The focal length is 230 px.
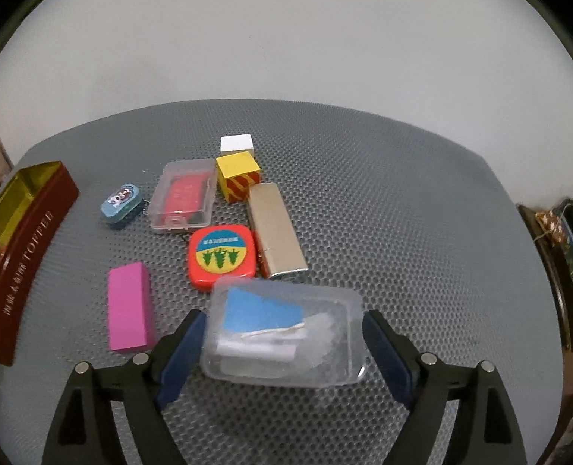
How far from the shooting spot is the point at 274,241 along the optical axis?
0.177 metres

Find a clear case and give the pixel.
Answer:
(183, 198)

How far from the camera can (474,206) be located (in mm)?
269

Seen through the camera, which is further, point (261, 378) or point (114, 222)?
point (114, 222)

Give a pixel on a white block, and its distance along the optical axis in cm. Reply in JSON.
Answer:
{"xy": [236, 143], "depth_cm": 23.2}

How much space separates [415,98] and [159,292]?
0.480m

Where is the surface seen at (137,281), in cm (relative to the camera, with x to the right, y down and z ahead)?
(-11.3, 3.6, 14.5)

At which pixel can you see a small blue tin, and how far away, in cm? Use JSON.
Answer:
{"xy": [121, 203], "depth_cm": 18.5}

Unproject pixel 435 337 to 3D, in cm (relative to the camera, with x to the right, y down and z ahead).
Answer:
(13.3, 9.2, 15.7)

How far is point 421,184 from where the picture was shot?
273 mm

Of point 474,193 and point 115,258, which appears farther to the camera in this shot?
point 474,193

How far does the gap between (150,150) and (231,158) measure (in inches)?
5.97

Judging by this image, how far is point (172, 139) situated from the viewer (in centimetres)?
28.2

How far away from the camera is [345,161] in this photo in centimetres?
27.8

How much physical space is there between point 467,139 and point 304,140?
0.392 metres

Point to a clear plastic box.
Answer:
[284,336]

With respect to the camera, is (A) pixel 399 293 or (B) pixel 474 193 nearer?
(A) pixel 399 293

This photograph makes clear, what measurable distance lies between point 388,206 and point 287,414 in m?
0.224

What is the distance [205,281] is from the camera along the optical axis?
15.1cm

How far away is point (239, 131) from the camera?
296mm

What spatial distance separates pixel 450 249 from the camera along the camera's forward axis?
0.215 m

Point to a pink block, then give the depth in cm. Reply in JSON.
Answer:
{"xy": [129, 306], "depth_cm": 13.4}

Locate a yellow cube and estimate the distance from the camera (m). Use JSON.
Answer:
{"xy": [238, 176], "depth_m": 0.200}
